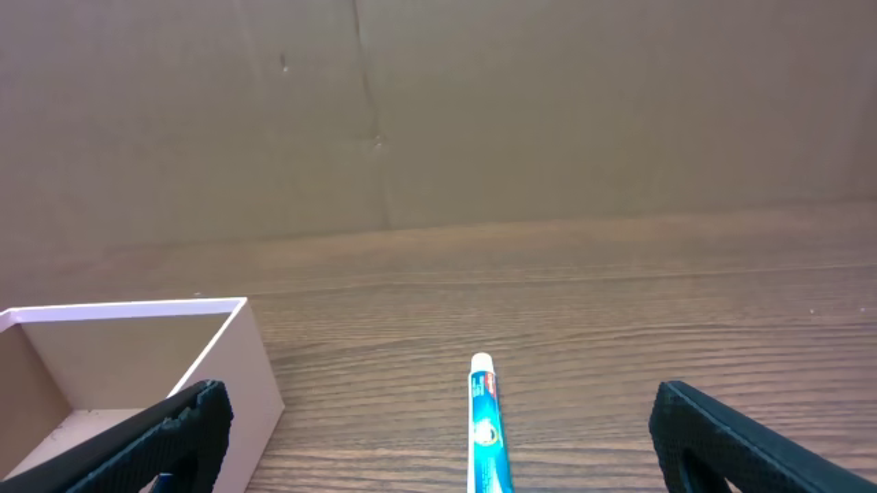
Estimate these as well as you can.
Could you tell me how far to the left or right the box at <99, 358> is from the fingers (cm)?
About 26.0 cm to the left.
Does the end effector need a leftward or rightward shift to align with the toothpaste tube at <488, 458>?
That's right.
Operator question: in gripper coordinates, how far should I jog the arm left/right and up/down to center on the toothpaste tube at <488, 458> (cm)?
It's 3.3 cm to the right and 16.2 cm down in the gripper's frame.
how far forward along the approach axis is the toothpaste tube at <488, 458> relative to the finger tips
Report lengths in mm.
Around 122 mm forward.
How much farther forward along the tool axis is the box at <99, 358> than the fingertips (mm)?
The box at <99, 358> is 199 mm ahead.
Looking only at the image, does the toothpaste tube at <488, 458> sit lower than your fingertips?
Yes.
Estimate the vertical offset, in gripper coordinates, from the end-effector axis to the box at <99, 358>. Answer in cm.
The up/down offset of the box at <99, 358> from the tool axis, in the gripper's own frame, is 14.9 cm down.
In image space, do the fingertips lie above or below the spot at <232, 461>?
In the picture, the fingertips are above the spot at <232, 461>.
